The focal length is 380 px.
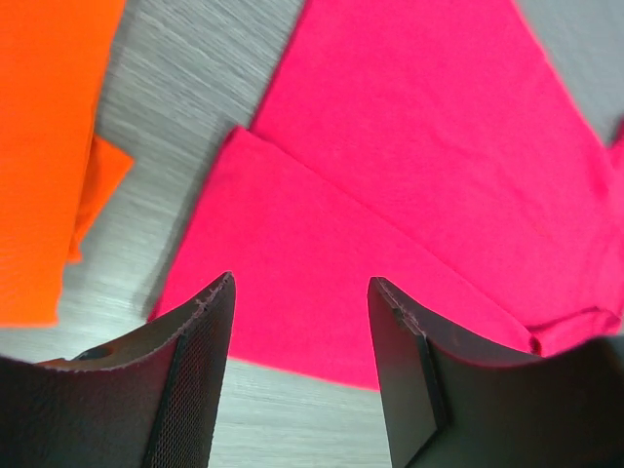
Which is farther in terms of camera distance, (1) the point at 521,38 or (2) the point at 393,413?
(1) the point at 521,38

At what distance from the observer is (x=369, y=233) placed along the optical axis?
0.275m

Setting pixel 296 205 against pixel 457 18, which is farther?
pixel 457 18

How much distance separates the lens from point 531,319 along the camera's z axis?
0.433 metres

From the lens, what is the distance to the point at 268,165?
22.3 cm

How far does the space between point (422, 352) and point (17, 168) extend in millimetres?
156

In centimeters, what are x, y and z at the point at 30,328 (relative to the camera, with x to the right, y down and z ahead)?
(-13.6, 4.4, 18.2)

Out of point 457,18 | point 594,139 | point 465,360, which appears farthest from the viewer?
point 594,139

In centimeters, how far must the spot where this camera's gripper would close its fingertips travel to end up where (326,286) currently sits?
12.0

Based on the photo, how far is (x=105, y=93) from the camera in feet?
0.571

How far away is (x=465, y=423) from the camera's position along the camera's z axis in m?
0.062

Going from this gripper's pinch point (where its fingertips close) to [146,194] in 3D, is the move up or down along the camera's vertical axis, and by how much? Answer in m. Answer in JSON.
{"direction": "up", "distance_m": 0.039}

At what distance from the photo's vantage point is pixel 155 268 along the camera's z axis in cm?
20.6

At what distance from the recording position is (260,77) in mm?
209

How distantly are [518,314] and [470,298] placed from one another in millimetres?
96

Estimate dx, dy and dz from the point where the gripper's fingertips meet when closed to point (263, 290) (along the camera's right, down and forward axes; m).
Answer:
(-0.028, 0.016, 0.093)

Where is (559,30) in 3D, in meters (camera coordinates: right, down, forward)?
(0.215, -0.179, 0.330)

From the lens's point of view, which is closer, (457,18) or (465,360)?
(465,360)

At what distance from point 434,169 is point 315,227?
11.1 cm

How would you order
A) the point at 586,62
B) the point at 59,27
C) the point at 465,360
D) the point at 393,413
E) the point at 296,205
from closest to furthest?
the point at 465,360
the point at 393,413
the point at 59,27
the point at 296,205
the point at 586,62

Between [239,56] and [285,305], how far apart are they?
5.98 inches

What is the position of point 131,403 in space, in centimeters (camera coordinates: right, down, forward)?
(-2.8, 2.6, 5.9)

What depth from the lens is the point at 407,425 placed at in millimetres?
94

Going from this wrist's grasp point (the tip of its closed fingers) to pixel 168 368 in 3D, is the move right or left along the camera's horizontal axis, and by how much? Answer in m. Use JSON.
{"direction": "left", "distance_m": 0.025}

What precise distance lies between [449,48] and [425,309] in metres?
0.237

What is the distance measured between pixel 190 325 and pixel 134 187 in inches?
4.86

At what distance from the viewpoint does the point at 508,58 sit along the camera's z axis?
0.306 metres
